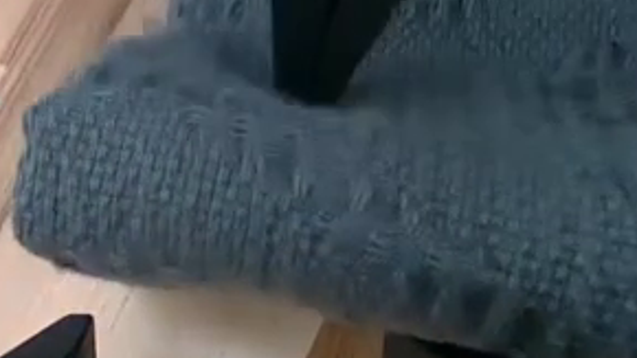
Prompt: From where the camera sits, does the spot at pixel (583, 47) lie nearer than the overhanging folded cloth located at (618, 341)? Yes or no?
Response: no

Prompt: Depth reading at the spot at pixel (253, 262) (m)? A rough figure will do.
Response: 0.09

Prompt: Camera distance of the spot at pixel (31, 1) (m)? A rough figure will do.
Response: 0.16

Prompt: Along the viewing direction, how far away is the spot at pixel (132, 273) (m)? A rough figure will do.
Response: 0.10

